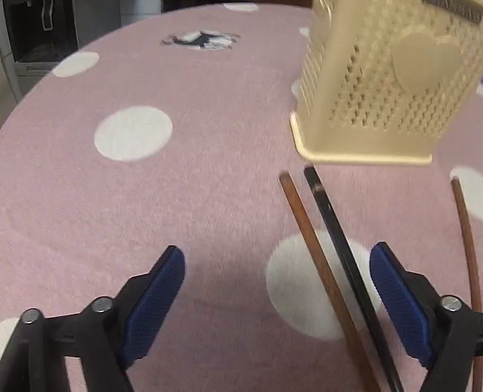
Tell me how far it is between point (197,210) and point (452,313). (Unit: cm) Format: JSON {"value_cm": 15.1}
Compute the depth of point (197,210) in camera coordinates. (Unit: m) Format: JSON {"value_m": 0.180}
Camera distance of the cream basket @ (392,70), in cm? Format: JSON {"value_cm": 14.4}
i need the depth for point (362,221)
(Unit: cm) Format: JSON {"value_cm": 17.9}
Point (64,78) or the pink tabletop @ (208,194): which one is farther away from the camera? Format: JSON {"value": "point (64,78)"}
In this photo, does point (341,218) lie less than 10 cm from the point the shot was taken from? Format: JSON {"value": false}
